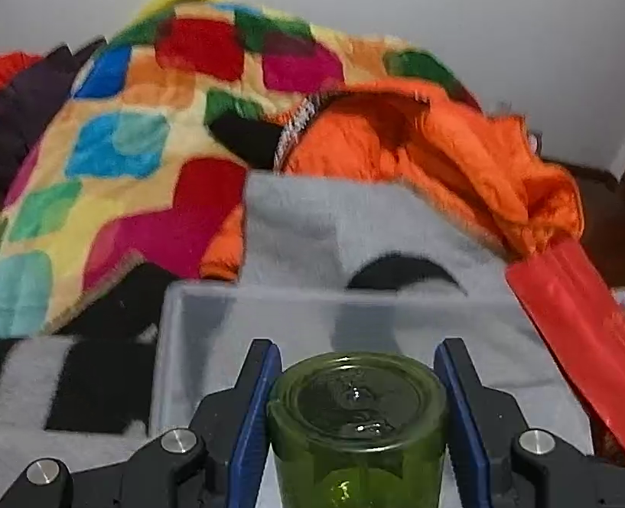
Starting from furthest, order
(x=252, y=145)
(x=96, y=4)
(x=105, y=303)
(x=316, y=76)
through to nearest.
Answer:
(x=96, y=4) > (x=316, y=76) > (x=252, y=145) > (x=105, y=303)

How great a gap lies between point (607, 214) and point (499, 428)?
7.679 ft

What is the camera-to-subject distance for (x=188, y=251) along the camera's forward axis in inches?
16.72

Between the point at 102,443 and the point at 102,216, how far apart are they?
0.326 meters

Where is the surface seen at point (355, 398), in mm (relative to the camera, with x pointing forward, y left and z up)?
(99, -9, -32)

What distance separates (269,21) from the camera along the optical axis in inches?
31.04

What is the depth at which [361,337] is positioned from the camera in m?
0.228

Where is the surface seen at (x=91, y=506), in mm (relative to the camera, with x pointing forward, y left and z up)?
(66, 39, -43)

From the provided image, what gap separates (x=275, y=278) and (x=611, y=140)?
2.402 meters

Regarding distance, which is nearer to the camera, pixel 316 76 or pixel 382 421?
pixel 382 421

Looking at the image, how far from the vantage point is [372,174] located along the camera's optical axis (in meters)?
0.496

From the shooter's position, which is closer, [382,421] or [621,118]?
[382,421]

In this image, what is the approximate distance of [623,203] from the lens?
208.1 cm

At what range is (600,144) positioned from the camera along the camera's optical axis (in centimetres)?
206.5

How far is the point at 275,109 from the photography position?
2.290 feet

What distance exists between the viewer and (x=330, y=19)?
5.061 ft

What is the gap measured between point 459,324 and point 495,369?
0.186ft

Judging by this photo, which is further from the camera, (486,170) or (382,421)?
(486,170)

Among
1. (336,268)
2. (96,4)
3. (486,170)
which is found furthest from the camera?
(96,4)

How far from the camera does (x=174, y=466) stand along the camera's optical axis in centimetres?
7.2

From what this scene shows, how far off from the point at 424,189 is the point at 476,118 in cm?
15.4

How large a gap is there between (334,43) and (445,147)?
48.3 cm

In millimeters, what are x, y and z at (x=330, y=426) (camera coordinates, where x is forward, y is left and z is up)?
(90, -3, -35)
